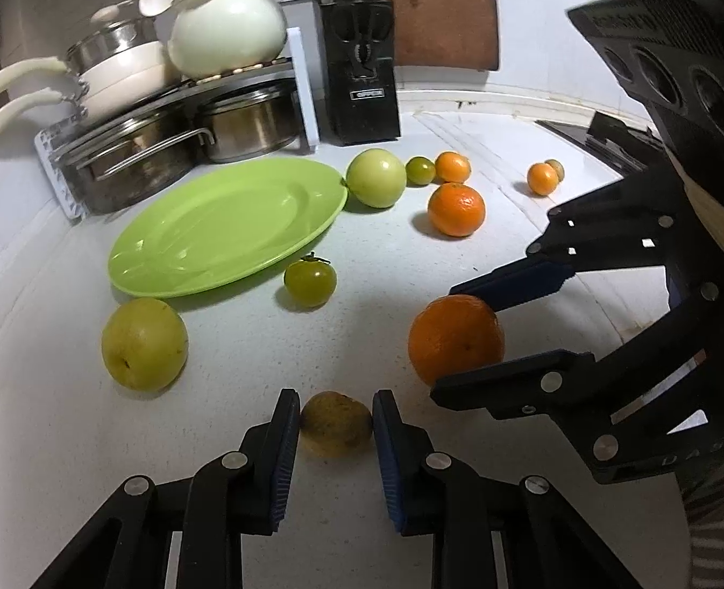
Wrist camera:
**Say whether the spot at (350, 311) is located less than 32 cm from the camera that shot this. True or false?**
True.

**Is the spot at (67, 340) nearer than 10 cm to the camera or not? True or false?**
False.

**Can you measure the spot at (555, 229) to the spot at (214, 486)?**
15.3 cm.

